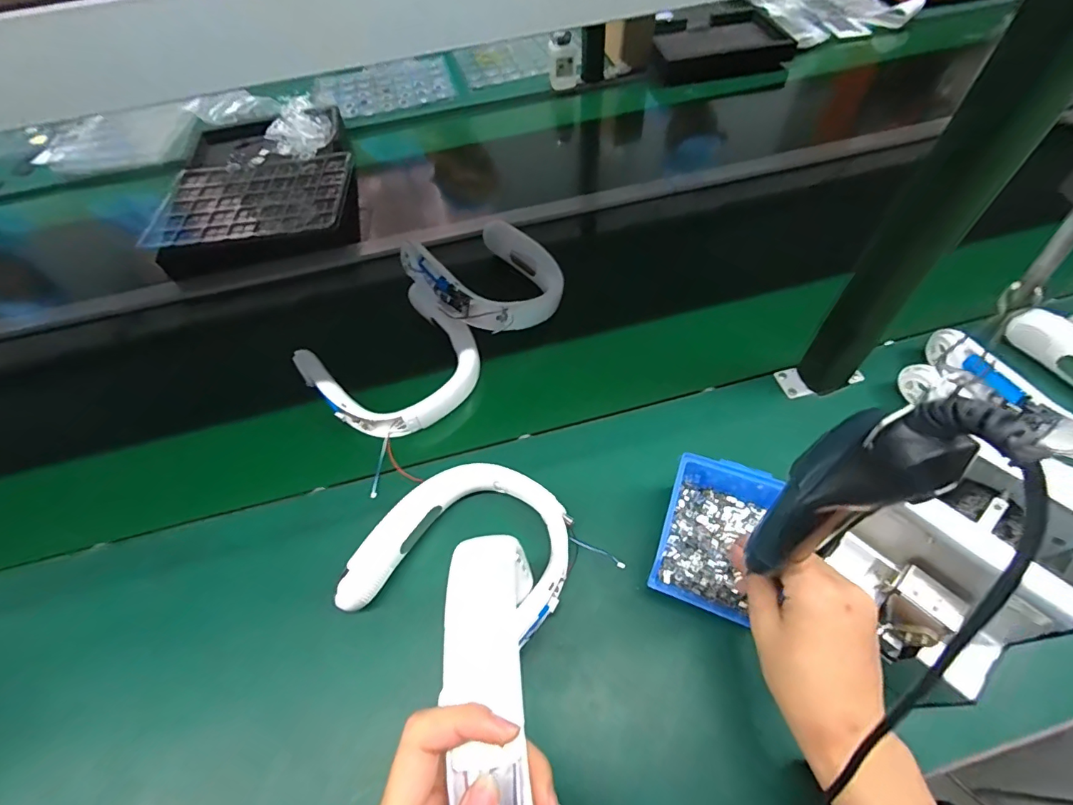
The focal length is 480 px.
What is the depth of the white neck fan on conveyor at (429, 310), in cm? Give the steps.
Opposite edges: (331, 407), (468, 326)
Physical span ≈ 20.7 cm
Span in the image = sqrt((468 - 331)^2 + (407 - 326)^2) = 159 px
Depth = focal length * physical span / span in the image = 480 * 20.7 / 159 = 62.5 cm
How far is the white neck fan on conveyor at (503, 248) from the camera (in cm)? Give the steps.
Opposite edges: (407, 276), (563, 277)
Physical span ≈ 21.9 cm
Span in the image = sqrt((563 - 407)^2 + (277 - 276)^2) = 156 px
Depth = focal length * physical span / span in the image = 480 * 21.9 / 156 = 67.4 cm
